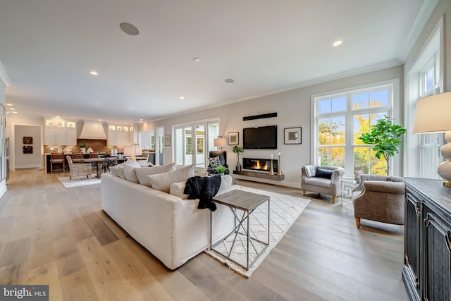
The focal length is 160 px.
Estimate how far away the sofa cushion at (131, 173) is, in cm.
233.4
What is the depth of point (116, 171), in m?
2.730
